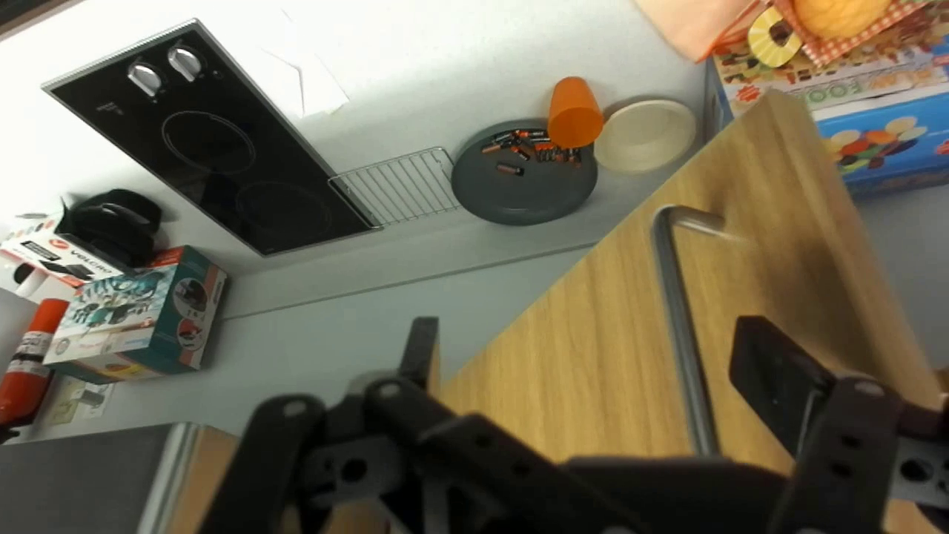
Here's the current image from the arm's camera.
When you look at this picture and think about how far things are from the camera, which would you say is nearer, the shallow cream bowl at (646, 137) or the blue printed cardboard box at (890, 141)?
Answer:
The blue printed cardboard box
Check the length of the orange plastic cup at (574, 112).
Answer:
Approx. 10.2 centimeters
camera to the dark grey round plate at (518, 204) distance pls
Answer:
Approx. 100.9 centimeters
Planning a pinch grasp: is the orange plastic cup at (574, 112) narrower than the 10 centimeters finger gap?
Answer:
Yes
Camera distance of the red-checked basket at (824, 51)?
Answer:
Approx. 64.7 centimeters
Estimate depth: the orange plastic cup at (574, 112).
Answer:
Approx. 75.3 centimeters
